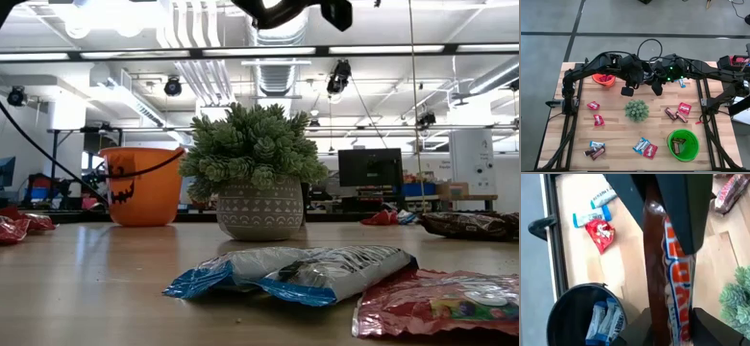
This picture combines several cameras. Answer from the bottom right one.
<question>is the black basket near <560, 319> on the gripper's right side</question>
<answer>no</answer>
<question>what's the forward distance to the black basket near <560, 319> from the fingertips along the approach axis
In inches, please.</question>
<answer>approx. 9.3in</answer>
